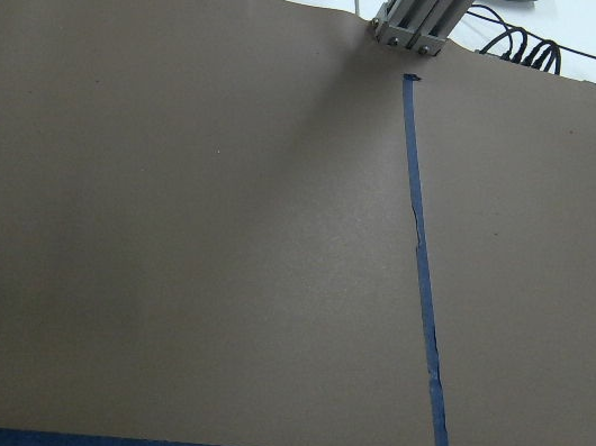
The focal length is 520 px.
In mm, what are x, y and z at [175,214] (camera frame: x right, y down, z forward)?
(-87, -6, 369)

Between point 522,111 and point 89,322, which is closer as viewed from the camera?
point 89,322

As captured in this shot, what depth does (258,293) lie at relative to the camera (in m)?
0.362

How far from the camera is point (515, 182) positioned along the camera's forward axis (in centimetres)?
48.9

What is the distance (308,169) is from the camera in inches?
16.63

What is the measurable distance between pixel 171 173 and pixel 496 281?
27.2 centimetres

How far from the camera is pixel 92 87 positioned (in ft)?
1.287

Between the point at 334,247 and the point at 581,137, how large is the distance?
1.050ft

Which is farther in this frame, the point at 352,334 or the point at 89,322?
the point at 352,334

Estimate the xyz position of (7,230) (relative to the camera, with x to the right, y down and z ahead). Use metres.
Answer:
(-0.186, 0.005, 0.327)

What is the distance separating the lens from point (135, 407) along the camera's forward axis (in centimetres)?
30.7

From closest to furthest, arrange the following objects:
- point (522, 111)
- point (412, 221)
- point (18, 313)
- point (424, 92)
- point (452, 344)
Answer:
point (18, 313)
point (452, 344)
point (412, 221)
point (424, 92)
point (522, 111)

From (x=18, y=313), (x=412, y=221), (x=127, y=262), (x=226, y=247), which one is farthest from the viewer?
(x=412, y=221)

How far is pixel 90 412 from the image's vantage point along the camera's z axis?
298 millimetres

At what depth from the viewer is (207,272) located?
0.358 metres

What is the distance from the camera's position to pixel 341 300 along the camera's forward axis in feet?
1.249

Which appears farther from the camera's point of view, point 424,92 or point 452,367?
point 424,92

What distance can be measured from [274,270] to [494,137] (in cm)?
26.7

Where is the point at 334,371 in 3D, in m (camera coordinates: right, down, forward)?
(0.025, 0.100, 0.356)

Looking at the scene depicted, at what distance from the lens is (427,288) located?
1.342 ft

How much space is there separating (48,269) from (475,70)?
17.37 inches

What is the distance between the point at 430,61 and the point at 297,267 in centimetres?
27.3
